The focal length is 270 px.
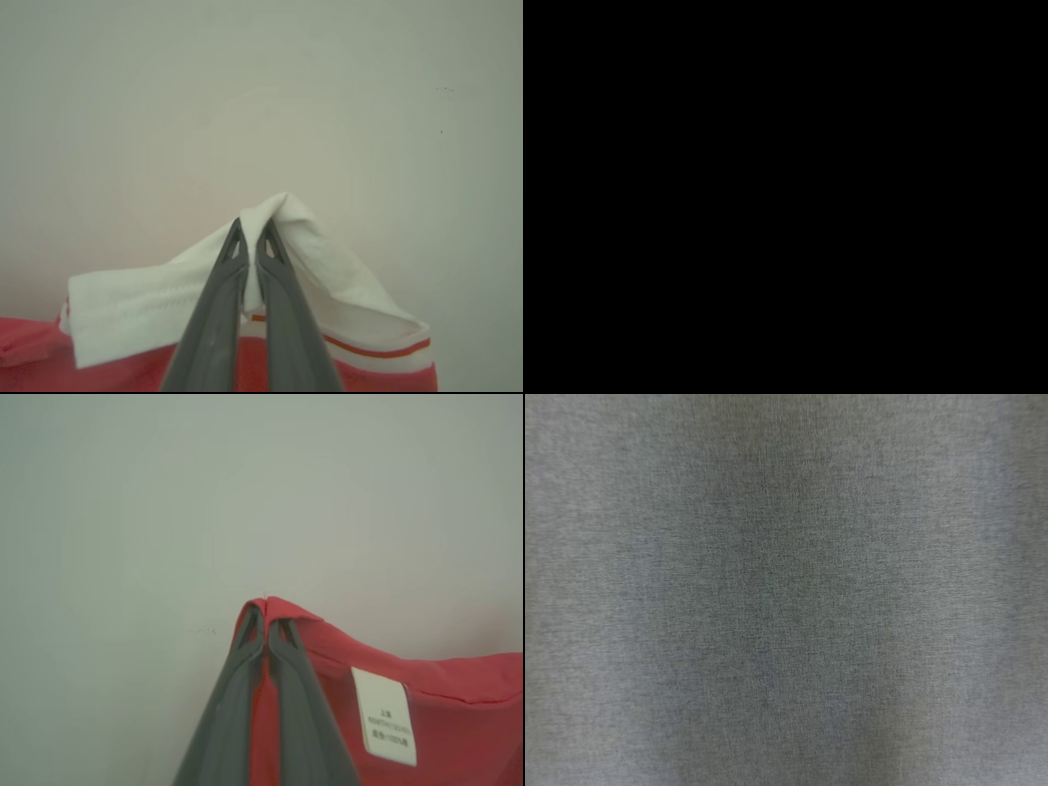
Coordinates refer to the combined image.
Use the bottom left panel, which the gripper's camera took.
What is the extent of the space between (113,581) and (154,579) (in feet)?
0.082

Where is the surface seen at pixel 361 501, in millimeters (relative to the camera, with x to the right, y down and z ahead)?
(105, -92, 274)

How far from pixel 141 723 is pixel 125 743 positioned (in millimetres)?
21

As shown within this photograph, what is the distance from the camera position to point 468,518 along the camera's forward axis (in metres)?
0.264

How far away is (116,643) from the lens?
176mm

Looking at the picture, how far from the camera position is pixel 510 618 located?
0.299 meters

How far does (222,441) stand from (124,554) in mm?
152

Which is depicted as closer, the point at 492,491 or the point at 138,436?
the point at 138,436

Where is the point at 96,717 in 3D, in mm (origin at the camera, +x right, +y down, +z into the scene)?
(-119, 92, 182)

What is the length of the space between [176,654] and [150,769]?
0.158 meters

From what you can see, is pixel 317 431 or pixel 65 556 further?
pixel 317 431

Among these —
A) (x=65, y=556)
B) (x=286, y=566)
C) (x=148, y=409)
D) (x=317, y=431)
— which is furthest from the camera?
(x=317, y=431)

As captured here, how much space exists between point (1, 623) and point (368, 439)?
1.188 feet

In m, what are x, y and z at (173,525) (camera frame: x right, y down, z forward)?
(-0.060, -0.044, 0.182)

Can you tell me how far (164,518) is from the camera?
0.616 feet

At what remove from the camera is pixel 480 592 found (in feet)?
0.882

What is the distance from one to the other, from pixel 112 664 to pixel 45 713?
0.190 ft

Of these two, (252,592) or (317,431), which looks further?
(317,431)

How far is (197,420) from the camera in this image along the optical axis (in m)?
0.244

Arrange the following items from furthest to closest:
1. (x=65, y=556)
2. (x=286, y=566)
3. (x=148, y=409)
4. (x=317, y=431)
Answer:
1. (x=317, y=431)
2. (x=148, y=409)
3. (x=286, y=566)
4. (x=65, y=556)

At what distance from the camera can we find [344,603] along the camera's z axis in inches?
8.68

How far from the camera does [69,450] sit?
216 millimetres

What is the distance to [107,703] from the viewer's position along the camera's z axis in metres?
0.182
